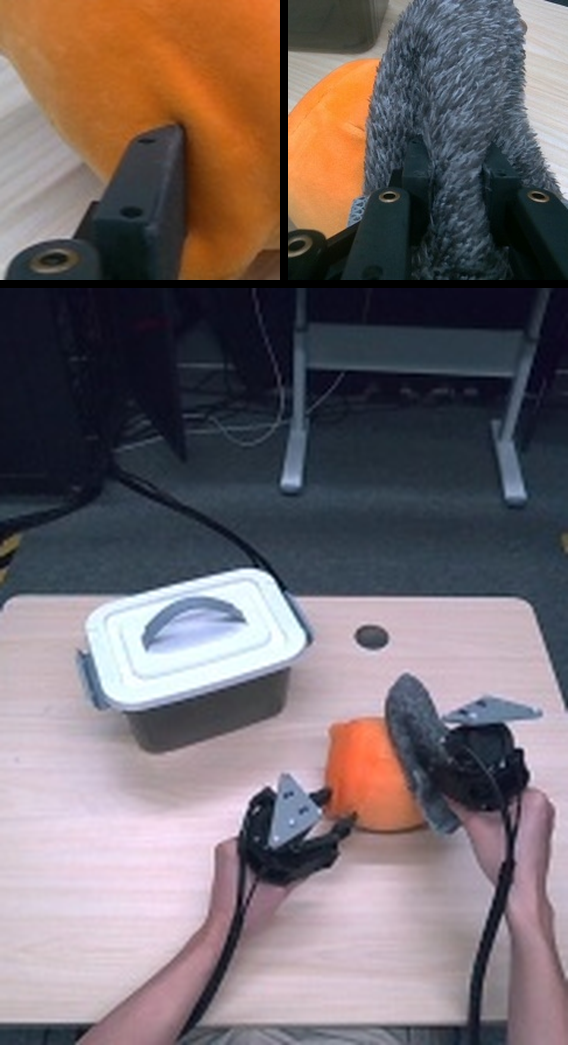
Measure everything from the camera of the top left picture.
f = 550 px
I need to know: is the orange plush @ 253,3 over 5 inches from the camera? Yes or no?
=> no
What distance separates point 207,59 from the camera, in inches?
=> 3.5
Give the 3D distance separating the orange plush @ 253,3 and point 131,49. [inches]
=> 0.9
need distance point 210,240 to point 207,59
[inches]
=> 1.3
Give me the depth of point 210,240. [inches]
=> 3.8
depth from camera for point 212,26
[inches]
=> 3.5
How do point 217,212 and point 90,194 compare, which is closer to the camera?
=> point 217,212
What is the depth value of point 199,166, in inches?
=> 3.7
